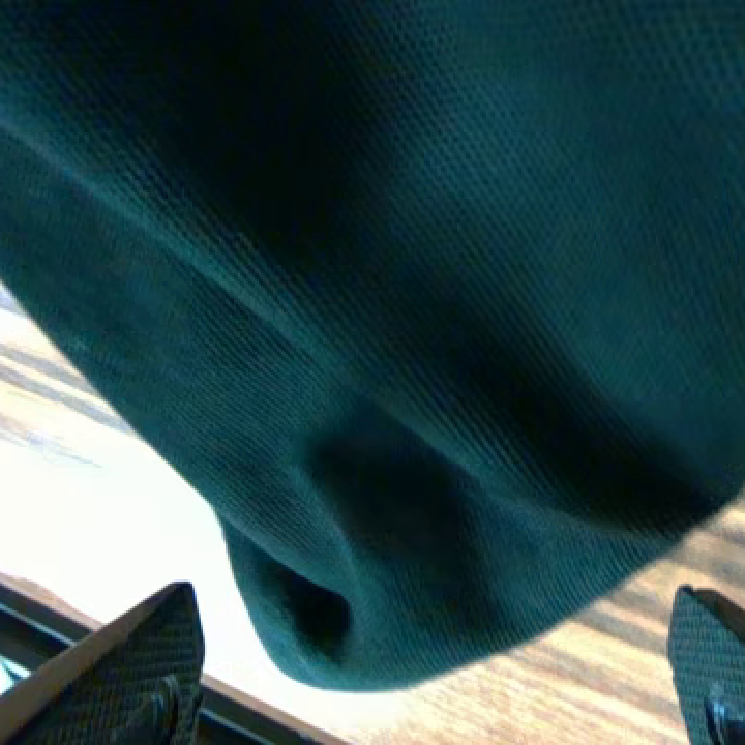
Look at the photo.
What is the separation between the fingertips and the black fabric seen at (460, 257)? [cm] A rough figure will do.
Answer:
5 centimeters.
